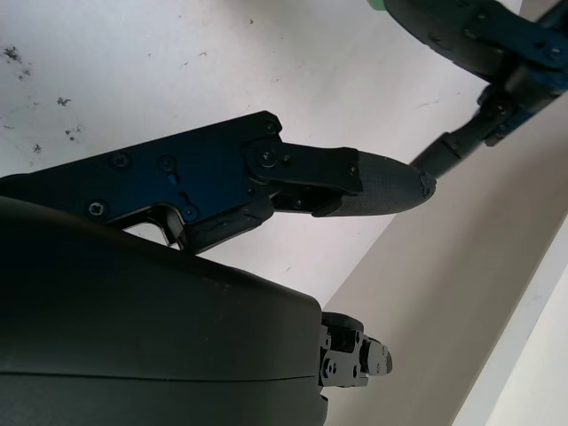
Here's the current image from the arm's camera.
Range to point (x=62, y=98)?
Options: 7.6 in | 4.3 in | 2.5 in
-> 7.6 in
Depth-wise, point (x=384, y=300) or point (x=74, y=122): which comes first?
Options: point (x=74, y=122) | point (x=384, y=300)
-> point (x=74, y=122)
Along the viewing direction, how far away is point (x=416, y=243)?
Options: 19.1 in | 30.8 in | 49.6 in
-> 30.8 in
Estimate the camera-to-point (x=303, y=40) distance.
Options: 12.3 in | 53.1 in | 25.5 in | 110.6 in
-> 12.3 in
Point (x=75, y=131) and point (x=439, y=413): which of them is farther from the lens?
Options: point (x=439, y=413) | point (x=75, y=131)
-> point (x=439, y=413)
